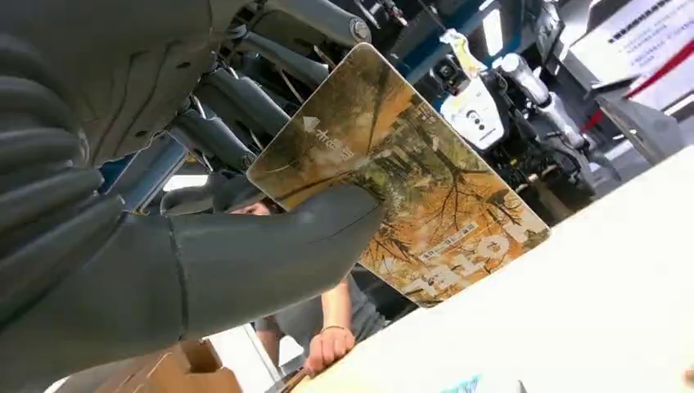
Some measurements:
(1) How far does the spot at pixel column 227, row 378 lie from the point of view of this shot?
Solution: 10.0 inches
